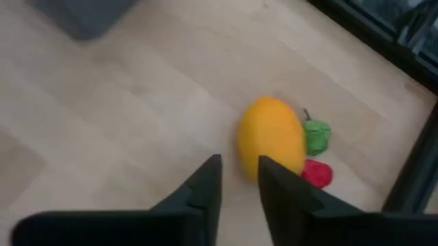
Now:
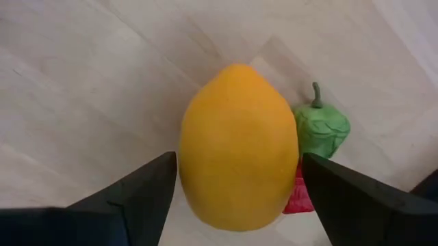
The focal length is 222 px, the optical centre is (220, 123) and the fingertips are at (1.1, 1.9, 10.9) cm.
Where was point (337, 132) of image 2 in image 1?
[323, 130]
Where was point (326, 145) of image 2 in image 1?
[319, 138]
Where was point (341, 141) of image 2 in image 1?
[327, 135]
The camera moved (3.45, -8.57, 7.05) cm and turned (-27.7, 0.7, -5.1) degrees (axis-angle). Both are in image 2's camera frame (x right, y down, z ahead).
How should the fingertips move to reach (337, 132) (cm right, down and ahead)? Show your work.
In image 1: (323, 130)
Lens distortion: small
Without the rotation = (323, 130) rotated by (27.7, -0.7, 5.1) degrees = (334, 26)
Disparity in y = 26 - 132 = -106 px
Pixels from centre = 26 - 123 = -97 px
Depth = (focal length * move down - pixels from centre * move ahead) / disparity = (222 * (-8.57) - (-97) * 7.05) / (-106) = (-1902.54 - (-683.85)) / (-106) = -1218.69 / (-106) = 11.5 cm
Right of the camera = (x - centre x) * depth / focal length = (337 - 220) * 11.5 / 222 = 6.1 cm
Down from the camera = (y - centre y) * depth / focal length = (132 - 123) * 11.5 / 222 = 0.5 cm
Offset = (right, down, depth) - fingertips = (6.1, 0.5, 11.5) - (1.1, 1.9, 10.9) = (5.0, -1.4, 0.6) cm
Between the fingers? no
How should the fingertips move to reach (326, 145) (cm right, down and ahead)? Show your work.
In image 1: (319, 138)
Lens distortion: small
Without the rotation = (319, 138) rotated by (27.7, -0.7, 5.1) degrees = (327, 35)
Disparity in y = 35 - 145 = -110 px
Pixels from centre = 35 - 123 = -88 px
Depth = (focal length * move down - pixels from centre * move ahead) / disparity = (222 * (-8.57) - (-88) * 7.05) / (-110) = (-1902.54 - (-620.4)) / (-110) = -1282.14 / (-110) = 11.7 cm
Right of the camera = (x - centre x) * depth / focal length = (326 - 220) * 11.7 / 222 = 5.6 cm
Down from the camera = (y - centre y) * depth / focal length = (145 - 123) * 11.7 / 222 = 1.2 cm
Offset = (right, down, depth) - fingertips = (5.6, 1.2, 11.7) - (1.1, 1.9, 10.9) = (4.5, -0.7, 0.8) cm
Between the fingers? maybe
